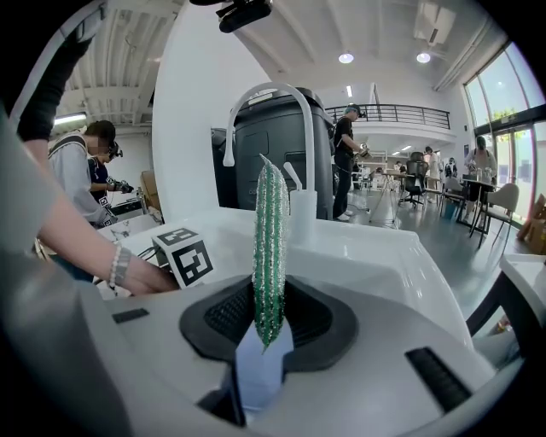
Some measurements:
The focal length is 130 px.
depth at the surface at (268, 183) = 0.092 m
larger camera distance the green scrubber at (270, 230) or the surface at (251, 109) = the surface at (251, 109)
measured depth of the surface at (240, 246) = 0.355 m
